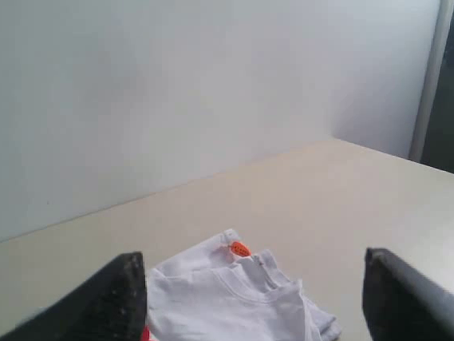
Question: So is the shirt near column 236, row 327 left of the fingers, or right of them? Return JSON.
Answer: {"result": "left"}

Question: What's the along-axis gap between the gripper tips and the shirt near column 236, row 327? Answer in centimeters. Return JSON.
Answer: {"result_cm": 25.6}

